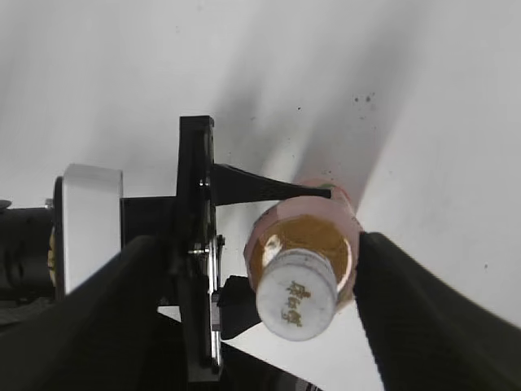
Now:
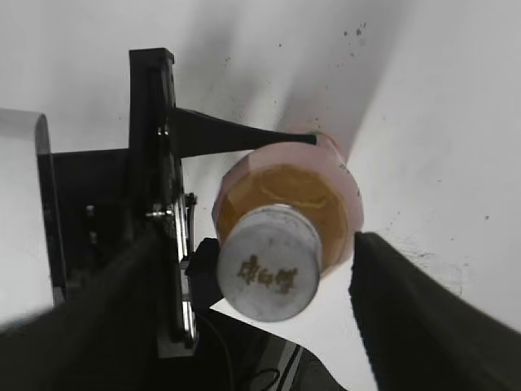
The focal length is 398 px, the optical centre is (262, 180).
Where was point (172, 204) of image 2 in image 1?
[208, 244]
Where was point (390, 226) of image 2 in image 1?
hidden
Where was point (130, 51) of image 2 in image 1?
[181, 117]
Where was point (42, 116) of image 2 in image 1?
[121, 172]
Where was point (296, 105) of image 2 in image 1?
[312, 159]
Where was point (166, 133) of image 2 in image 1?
[207, 184]
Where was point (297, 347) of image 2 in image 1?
[309, 386]
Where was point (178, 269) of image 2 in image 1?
[209, 301]
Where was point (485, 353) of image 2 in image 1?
on the gripper
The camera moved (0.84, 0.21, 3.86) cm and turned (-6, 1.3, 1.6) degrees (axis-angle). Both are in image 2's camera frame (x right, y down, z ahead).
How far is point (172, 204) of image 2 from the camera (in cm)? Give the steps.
In image 1: (208, 244)
Lens distortion: small
Without the rotation = (208, 244) rotated by (6, -1.3, -1.6) degrees = (201, 204)
Parallax in x = 201 − 172 = 29 px
Pixels from centre = 201 − 262 = -61 px
Depth = (focal length × move right − pixels from centre × move ahead) / parallax = (398 × 0.84 − (-61) × 3.86) / 29 = (334.32 − (-235.46)) / 29 = 569.78 / 29 = 19.6 cm
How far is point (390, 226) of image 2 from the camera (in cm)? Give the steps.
In image 1: hidden, so can't triangulate
Depth ≈ 32.6 cm
